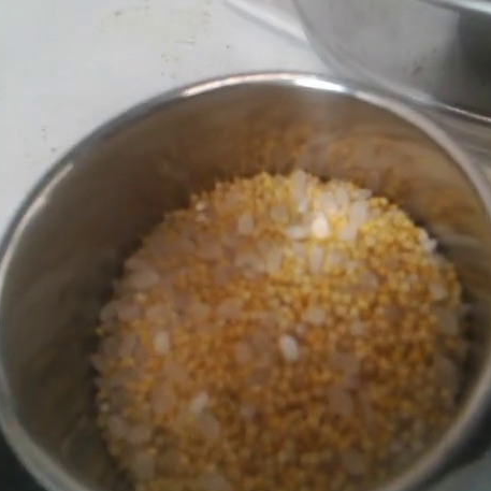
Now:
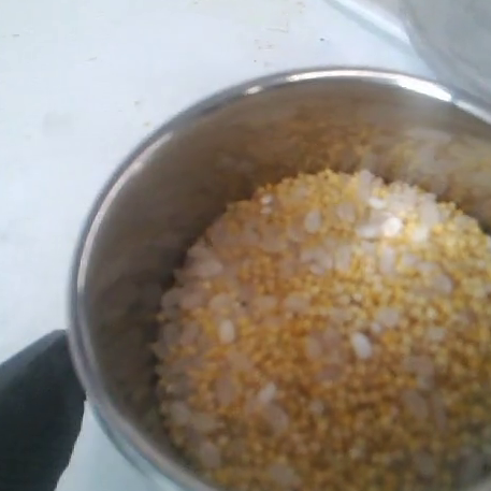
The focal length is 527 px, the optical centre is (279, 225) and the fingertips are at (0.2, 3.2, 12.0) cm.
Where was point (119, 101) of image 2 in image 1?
[26, 129]
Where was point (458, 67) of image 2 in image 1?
[349, 64]
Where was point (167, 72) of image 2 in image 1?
[73, 95]
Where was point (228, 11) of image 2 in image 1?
[135, 27]
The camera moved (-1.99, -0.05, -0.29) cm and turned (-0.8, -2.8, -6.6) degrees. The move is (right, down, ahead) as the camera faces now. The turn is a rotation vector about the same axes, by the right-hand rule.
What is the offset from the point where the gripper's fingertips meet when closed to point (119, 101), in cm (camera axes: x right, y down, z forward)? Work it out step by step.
Same point in image 1: (26, 129)
Lens distortion: small
With the camera's turn undone = (26, 129) rotated by (0.8, 2.8, 6.6) degrees = (69, 97)
Parallax in x = 69 − 119 = -50 px
Pixels from centre = 69 − 279 = -210 px
Depth = (focal length × move right − pixels from centre × move ahead) ÷ parallax = (527 × (-1.99) − (-210) × (-0.29)) ÷ (-50) = (-1048.73 − 60.9) ÷ (-50) = -1109.63 ÷ (-50) = 22.2 cm
Right of the camera = (x − centre x) × depth ÷ focal length = (119 − 279) × 22.2 ÷ 527 = -6.7 cm
Down from the camera = (y − centre y) × depth ÷ focal length = (101 − 225) × 22.2 ÷ 527 = -5.2 cm
From the fingertips = (right, down, depth) − fingertips = (-6.7, -5.2, 22.2) − (0.2, 3.2, 12.0) = (-6.9, -8.4, 10.2) cm
Would closing now pinch that exact spot? no
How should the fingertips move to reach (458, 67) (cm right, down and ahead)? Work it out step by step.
Same point in image 1: (349, 64)
Lens distortion: small
With the camera's turn undone = (349, 64) rotated by (0.8, 2.8, 6.6) degrees = (394, 65)
Parallax in x = 394 − 458 = -64 px
Pixels from centre = 394 − 279 = 115 px
Depth = (focal length × move right − pixels from centre × move ahead) ÷ parallax = (527 × (-1.99) − 115 × (-0.29)) ÷ (-64) = (-1048.73 − (-33.35)) ÷ (-64) = -1015.38 ÷ (-64) = 15.9 cm
Right of the camera = (x − centre x) × depth ÷ focal length = (458 − 279) × 15.9 ÷ 527 = 5.4 cm
Down from the camera = (y − centre y) × depth ÷ focal length = (67 − 225) × 15.9 ÷ 527 = -4.8 cm
From the fingertips = (right, down, depth) − fingertips = (5.4, -4.8, 15.9) − (0.2, 3.2, 12.0) = (5.2, -8.0, 3.9) cm
Would closing now pinch that exact spot? no
